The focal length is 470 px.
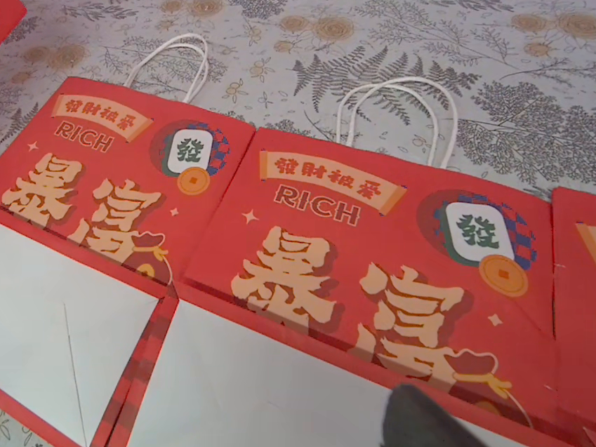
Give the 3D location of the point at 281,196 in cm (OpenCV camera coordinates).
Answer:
(-1.5, -2.0, 37.2)

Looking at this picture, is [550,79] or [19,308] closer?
[19,308]

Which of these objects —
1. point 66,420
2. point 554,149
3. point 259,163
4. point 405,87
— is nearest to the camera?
point 66,420

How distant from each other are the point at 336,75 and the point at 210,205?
0.187 m

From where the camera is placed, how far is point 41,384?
0.931 ft

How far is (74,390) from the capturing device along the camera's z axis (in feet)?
0.935

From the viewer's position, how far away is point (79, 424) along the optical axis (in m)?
0.277

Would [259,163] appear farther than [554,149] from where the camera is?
No

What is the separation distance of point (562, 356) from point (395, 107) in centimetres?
20.6

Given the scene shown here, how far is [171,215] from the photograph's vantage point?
36.1cm

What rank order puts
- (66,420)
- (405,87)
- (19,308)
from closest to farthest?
(66,420), (19,308), (405,87)

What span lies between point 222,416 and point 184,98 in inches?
10.72

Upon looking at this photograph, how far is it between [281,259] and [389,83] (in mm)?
206

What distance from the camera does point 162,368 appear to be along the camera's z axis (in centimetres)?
28.7

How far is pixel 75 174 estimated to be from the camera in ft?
1.223

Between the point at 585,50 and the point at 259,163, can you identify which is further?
the point at 585,50

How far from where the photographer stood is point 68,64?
0.459m

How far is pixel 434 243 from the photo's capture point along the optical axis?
364 mm

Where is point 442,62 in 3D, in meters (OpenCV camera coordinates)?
(0.126, -0.143, 0.485)

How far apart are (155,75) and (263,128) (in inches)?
5.17

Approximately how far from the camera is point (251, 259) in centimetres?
34.3

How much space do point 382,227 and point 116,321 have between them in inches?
7.60

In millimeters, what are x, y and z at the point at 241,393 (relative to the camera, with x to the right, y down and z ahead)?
(-35, 89, 286)
